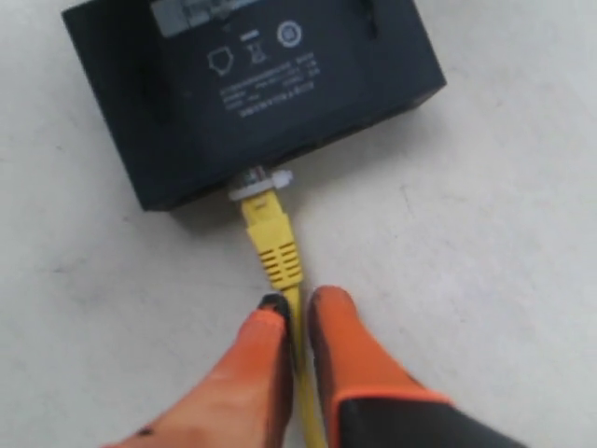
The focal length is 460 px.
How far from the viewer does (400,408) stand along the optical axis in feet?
0.22

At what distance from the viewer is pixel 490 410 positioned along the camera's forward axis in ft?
0.44

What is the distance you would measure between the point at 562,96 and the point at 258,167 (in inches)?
3.74

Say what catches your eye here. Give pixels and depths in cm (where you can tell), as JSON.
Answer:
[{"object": "box", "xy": [251, 85], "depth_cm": 10.7}, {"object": "clear plug", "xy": [263, 180]}, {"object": "yellow ethernet cable", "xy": [301, 391]}]

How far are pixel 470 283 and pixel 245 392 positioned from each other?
8.6 centimetres

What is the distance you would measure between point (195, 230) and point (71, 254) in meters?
0.04

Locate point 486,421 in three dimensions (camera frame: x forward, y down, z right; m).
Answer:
(0.134, 0.063, 0.055)

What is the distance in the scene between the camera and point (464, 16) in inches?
5.38

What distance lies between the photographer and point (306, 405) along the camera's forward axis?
0.365 ft

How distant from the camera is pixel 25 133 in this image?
13.2 centimetres

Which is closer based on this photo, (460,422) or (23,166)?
(460,422)

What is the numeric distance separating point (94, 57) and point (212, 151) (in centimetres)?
3.4

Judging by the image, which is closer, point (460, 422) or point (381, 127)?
point (460, 422)

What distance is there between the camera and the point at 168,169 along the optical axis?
10.7cm

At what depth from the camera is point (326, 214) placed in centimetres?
13.4

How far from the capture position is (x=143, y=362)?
132mm

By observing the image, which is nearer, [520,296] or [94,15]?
[94,15]

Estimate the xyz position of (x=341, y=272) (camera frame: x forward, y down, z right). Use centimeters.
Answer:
(13.4, 2.0, 1.3)
